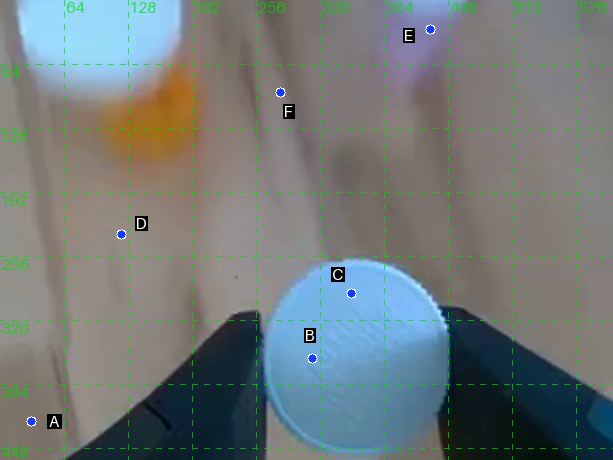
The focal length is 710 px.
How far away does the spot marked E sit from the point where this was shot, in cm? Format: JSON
{"estimate_cm": 22.5}
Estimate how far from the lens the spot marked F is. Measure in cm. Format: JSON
{"estimate_cm": 25.7}
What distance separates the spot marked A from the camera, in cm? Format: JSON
{"estimate_cm": 22.8}
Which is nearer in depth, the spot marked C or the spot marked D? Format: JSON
{"estimate": "spot marked C"}
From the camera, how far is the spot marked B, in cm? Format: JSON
{"estimate_cm": 9.5}
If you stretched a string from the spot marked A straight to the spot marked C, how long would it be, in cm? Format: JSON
{"estimate_cm": 17.2}
